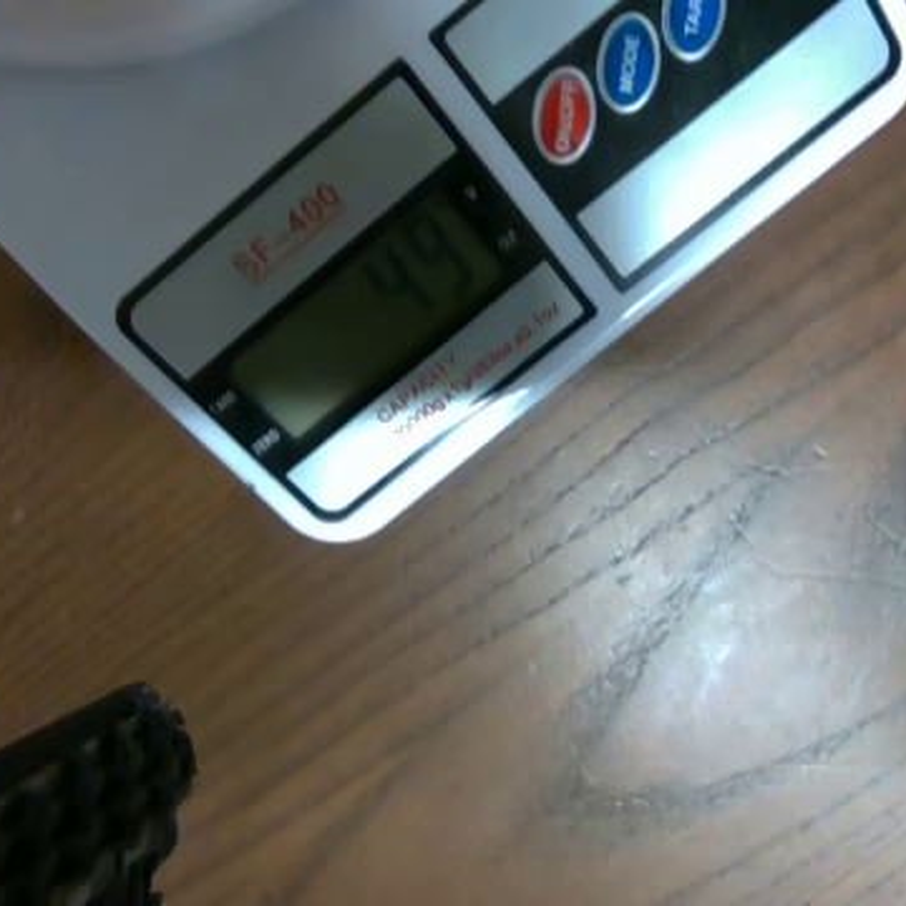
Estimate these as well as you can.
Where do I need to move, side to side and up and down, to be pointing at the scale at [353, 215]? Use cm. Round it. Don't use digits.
four centimetres left and five centimetres up

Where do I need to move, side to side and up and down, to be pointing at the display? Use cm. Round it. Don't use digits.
three centimetres left and three centimetres up

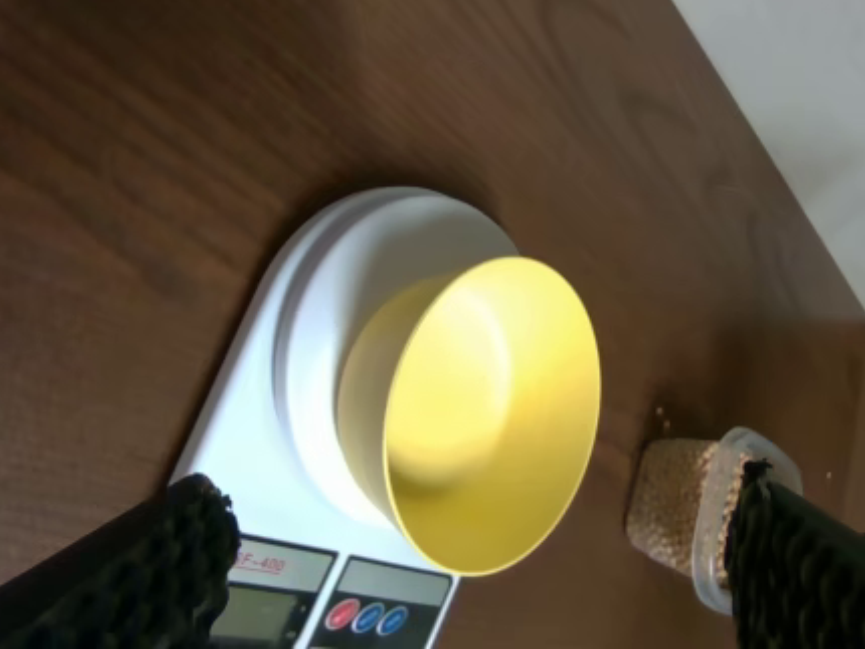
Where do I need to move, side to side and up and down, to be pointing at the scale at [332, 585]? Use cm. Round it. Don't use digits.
six centimetres left and fifteen centimetres down

